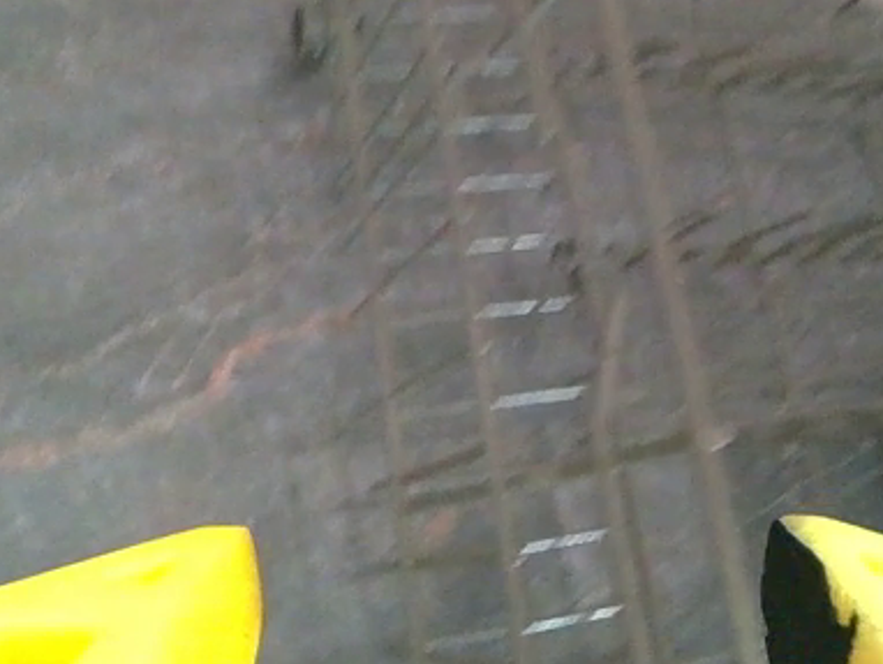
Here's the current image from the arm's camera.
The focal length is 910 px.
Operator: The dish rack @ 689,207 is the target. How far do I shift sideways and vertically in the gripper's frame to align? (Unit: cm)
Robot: Right: 10.2 centimeters; down: 14.2 centimeters.
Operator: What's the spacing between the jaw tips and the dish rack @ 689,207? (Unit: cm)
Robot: About 44.1 centimeters.
